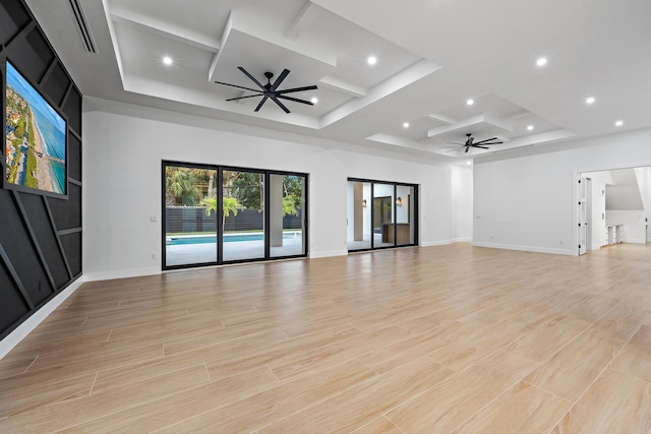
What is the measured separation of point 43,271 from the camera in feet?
10.2

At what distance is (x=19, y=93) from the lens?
8.52ft

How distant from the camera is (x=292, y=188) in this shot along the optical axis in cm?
721

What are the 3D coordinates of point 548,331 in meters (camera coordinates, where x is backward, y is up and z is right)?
(-2.73, -1.12, 2.18)

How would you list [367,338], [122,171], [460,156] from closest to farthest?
[367,338] < [122,171] < [460,156]

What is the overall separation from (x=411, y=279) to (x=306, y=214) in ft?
10.9

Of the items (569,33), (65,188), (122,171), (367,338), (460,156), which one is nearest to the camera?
(367,338)

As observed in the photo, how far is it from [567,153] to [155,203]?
415 inches

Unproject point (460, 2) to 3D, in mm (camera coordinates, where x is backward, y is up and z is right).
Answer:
(-2715, 2080, 1306)

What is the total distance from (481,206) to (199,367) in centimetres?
1015

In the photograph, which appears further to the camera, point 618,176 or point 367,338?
point 618,176

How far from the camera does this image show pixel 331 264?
6398 millimetres

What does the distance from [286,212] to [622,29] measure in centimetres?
619

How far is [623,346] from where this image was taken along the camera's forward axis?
2.45 meters

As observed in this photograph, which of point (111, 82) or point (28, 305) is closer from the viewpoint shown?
point (28, 305)

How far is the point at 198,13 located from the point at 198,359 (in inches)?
144

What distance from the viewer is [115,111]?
16.6ft

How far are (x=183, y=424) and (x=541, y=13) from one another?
458 cm

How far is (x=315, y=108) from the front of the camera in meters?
6.10

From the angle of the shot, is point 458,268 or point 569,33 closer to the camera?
point 569,33

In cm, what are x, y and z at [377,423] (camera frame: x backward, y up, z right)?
(-154, -114, 29)

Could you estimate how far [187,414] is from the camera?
1.61 metres

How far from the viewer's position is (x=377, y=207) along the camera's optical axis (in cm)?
963
